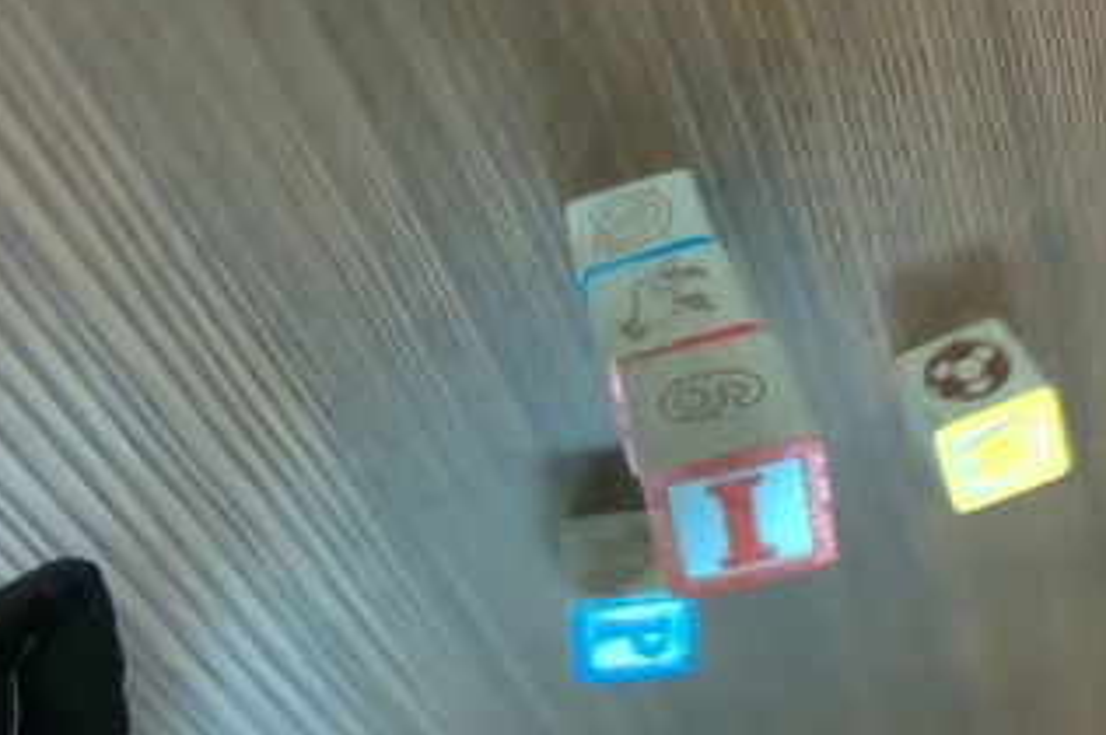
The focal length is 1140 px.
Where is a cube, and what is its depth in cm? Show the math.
Location: (971, 383)
Edges: (954, 335), (1017, 491)
Size in the image = √((1017 − 954)² + (491 − 335)²) = 168 px
True size ≈ 4.1 cm
Depth = focal length × true size / size in the image = 1140 × 4.1 / 168 = 27.8 cm
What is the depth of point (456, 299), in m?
0.262
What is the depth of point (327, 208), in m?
0.247
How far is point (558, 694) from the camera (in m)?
0.332
